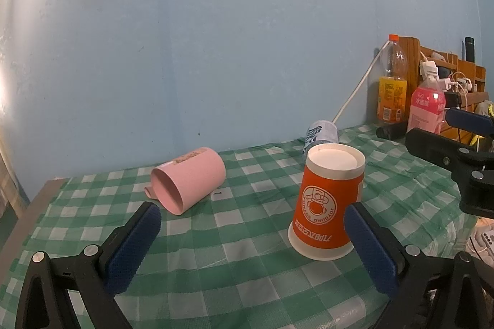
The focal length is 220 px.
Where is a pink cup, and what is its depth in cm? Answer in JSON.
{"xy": [190, 180], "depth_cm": 27.5}
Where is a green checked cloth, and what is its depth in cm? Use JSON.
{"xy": [217, 274], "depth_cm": 19.5}
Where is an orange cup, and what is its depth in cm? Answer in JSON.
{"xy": [326, 204], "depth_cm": 18.8}
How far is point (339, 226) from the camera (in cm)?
19.0
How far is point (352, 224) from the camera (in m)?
0.095
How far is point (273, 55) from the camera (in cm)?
44.5
